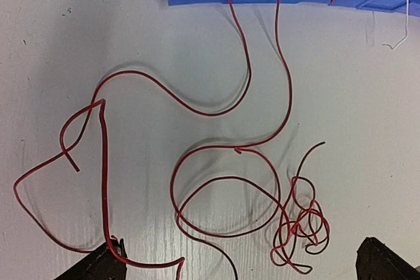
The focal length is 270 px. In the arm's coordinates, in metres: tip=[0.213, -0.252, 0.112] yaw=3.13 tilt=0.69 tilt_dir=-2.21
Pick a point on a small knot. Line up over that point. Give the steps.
Small knot: at (302, 229)
Where the gripper would land: (176, 204)
Error right in the image ≈ 0.112 m
Error up in the image ≈ -0.032 m
Image right, in the arm's axes = (cos(yaw), sin(yaw)) = (cos(3.13), sin(3.13)) = (-1.000, 0.012)
Image up, in the arm's axes = (-sin(yaw), cos(yaw)) = (-0.012, -1.000)
Move = error right * image right + error up * image up = 0.112 * (-1.000, 0.012) + (-0.032) * (-0.012, -1.000) = (-0.112, 0.033) m
Target = tip + move = (0.213, -0.252) + (-0.112, 0.033) = (0.101, -0.219) m
Length of the move = sqrt((-0.112)^2 + 0.033^2) = 0.117 m
Lined up to begin with (within 0.02 m)? 0.117 >= 0.02, so no
